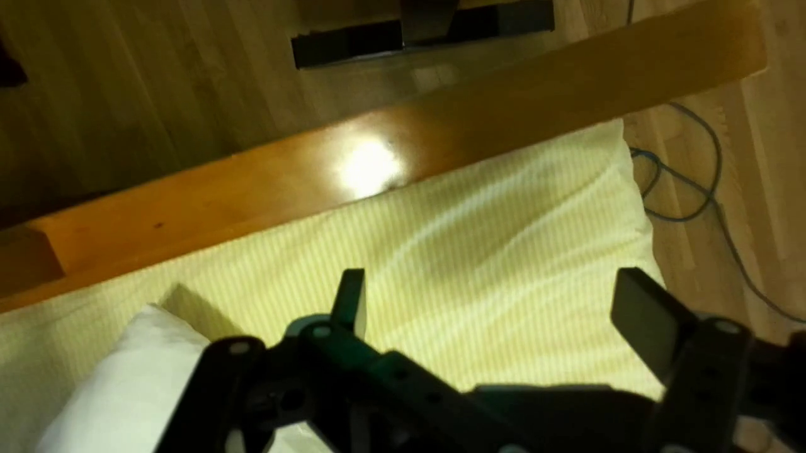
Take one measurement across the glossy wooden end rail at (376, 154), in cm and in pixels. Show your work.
Physical span ≈ 6.2 cm
Opposite edges: (364, 114), (388, 189)
Span in pixels = √((388 - 364)² + (189 - 114)²) = 79 px
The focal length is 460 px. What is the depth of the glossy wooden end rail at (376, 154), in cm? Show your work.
Distance from the camera = focal length × physical span / span in pixels = 460 × 6.2 / 79 = 36.1 cm
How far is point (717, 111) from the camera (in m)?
1.17
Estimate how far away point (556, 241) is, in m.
0.45
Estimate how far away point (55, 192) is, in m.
1.22
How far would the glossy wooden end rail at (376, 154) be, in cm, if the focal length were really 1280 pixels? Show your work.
Distance from the camera = focal length × physical span / span in pixels = 1280 × 6.2 / 79 = 100.5 cm
